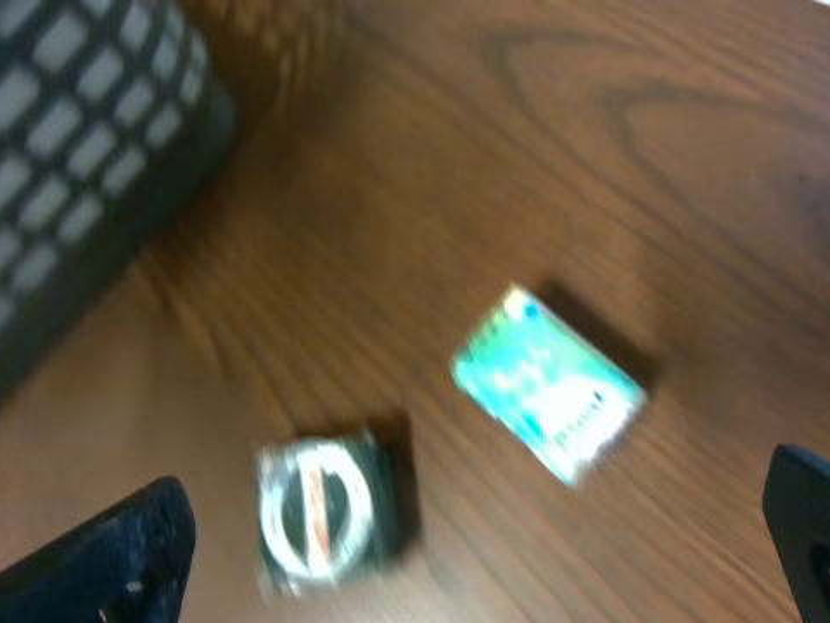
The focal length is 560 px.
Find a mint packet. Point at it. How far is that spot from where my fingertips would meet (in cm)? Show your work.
Where the fingertips would meet: pixel (460, 515), depth ≈ 9.5 cm
Mint packet: pixel (538, 378), depth ≈ 23.7 cm
Forward = object depth - fingertip depth = 23.7 - 9.5 = 14.2 cm
Right of the fingertips ≈ 3.3 cm
Down from the fingertips ≈ -0.6 cm
Distance = √(forward² + right² + down²) = √(14.2² + 3.3² + (-0.6)²) = 14.6 cm
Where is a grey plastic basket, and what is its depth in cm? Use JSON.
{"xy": [73, 111], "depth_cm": 26.9}
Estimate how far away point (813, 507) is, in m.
0.081
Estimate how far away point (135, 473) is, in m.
0.312
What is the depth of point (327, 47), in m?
0.372
